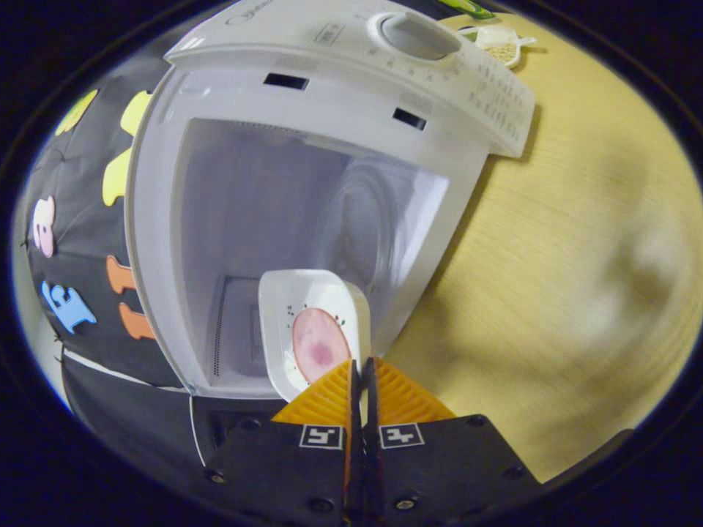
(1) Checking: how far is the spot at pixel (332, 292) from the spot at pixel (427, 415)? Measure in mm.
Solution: 122
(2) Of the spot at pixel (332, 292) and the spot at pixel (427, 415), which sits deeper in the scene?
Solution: spot at pixel (332, 292)
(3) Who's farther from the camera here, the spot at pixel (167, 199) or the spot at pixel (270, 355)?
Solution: spot at pixel (270, 355)
